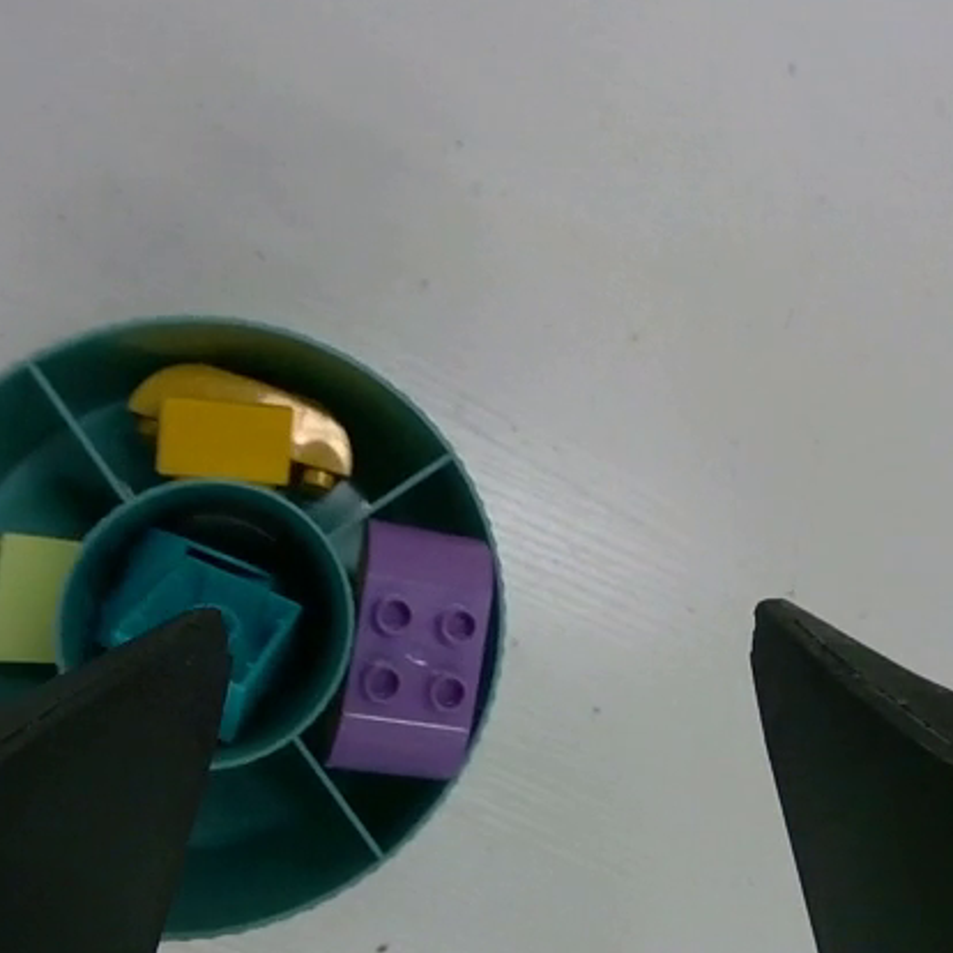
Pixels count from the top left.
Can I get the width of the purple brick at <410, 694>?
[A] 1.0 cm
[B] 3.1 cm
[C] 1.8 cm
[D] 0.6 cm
[B]

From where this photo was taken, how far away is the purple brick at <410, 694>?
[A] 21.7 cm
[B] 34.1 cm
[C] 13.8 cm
[A]

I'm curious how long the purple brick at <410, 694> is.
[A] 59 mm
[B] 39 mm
[A]

